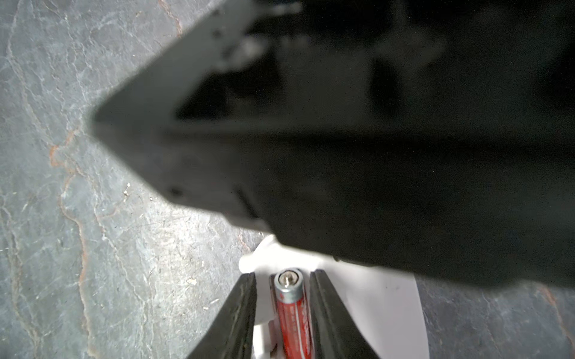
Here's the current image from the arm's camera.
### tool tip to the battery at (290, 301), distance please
About 0.2 in straight-line.

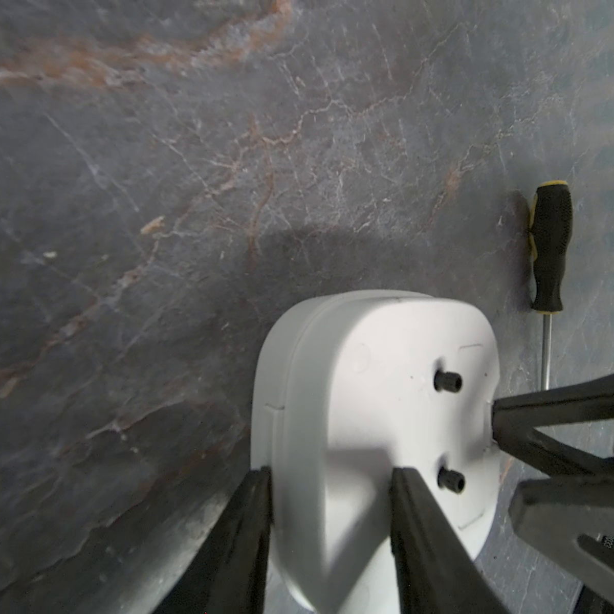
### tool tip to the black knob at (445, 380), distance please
About 1.9 in straight-line.

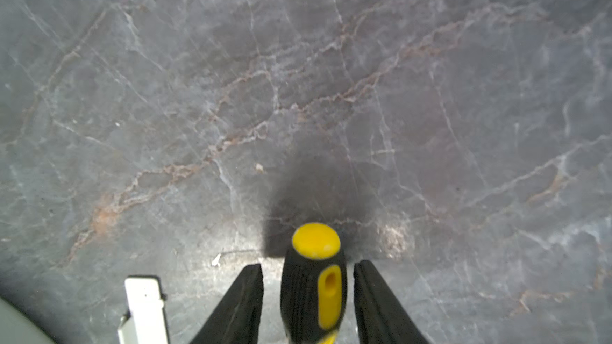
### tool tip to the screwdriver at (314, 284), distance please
About 0.6 in straight-line.

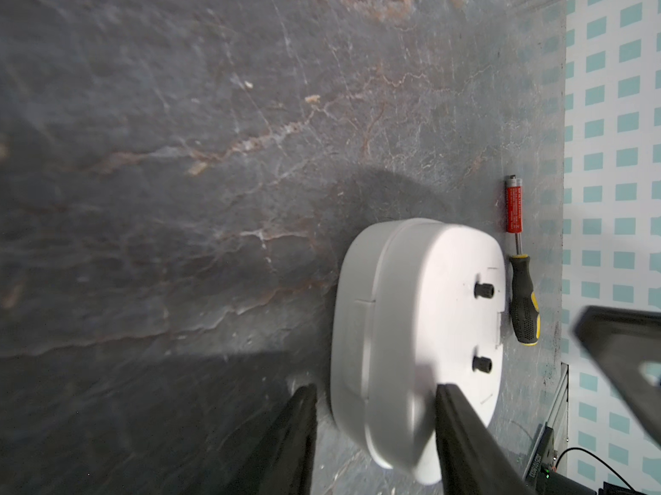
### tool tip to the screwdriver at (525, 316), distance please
About 9.4 in straight-line.

